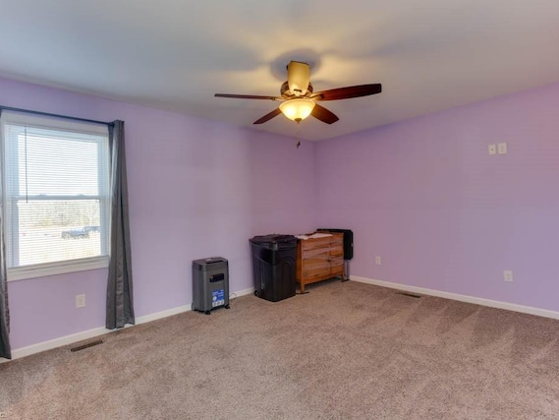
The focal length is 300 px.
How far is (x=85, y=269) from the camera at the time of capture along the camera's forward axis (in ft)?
9.54

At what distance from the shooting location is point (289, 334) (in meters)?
2.80

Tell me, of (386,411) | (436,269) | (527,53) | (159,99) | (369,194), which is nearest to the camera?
(386,411)

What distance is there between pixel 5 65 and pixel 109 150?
960 millimetres

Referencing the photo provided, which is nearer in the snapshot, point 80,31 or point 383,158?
point 80,31

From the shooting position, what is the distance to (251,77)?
103 inches

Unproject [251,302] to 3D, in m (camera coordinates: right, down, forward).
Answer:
(-0.36, 1.17, 3.80)

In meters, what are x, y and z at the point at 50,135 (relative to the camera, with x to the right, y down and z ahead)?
(-2.08, -0.68, 2.74)

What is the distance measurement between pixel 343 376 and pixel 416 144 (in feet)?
10.1

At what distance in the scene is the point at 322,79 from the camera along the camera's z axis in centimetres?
265

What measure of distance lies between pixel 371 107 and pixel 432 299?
8.06 ft

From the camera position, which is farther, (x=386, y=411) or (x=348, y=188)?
(x=348, y=188)

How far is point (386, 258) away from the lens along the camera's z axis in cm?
434

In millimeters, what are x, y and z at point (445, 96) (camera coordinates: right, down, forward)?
(1786, -1215, 3192)

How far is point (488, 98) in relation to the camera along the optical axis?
330 cm

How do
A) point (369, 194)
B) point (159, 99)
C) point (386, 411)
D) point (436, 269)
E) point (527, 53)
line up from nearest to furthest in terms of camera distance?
point (386, 411) → point (527, 53) → point (159, 99) → point (436, 269) → point (369, 194)

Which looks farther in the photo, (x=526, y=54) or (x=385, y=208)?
(x=385, y=208)

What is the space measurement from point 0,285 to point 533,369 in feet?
13.5

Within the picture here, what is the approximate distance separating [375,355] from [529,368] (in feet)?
3.47

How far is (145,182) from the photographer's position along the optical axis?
3.29 m

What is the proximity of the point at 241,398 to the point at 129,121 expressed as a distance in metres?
2.84

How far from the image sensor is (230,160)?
402 cm

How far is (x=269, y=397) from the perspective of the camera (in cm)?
191
